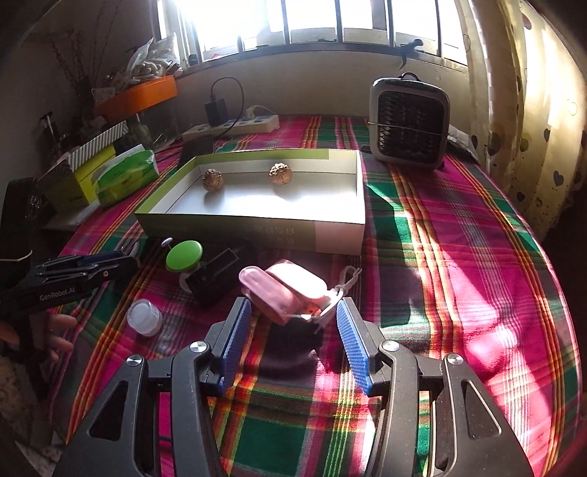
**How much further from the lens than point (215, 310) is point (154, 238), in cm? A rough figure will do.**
7 cm.

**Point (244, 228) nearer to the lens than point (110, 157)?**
Yes.

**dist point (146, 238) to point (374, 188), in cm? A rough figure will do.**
29 cm.

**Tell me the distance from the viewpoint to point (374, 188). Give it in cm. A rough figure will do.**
26 cm.

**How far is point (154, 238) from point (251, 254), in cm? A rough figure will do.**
14 cm.

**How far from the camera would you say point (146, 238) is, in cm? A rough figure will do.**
23 cm.

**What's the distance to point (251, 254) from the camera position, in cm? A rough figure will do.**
18 cm.

